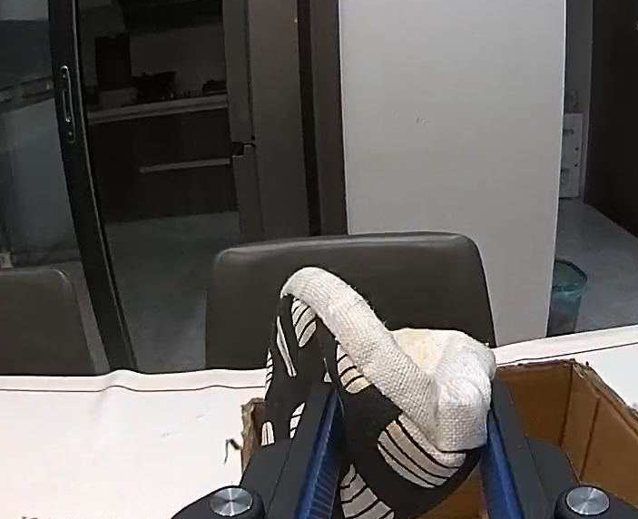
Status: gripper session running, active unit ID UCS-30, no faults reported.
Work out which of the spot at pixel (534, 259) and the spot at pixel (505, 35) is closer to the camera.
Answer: The spot at pixel (505, 35).
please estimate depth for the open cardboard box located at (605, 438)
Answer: 0.32 m.
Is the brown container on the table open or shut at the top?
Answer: It is open at the top.
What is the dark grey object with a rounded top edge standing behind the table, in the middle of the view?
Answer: It is the back of a chair.
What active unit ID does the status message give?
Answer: The active unit ID is UCS-30.
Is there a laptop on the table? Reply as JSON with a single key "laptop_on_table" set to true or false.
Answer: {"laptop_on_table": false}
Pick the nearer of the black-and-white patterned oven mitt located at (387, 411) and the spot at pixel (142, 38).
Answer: The black-and-white patterned oven mitt located at (387, 411).
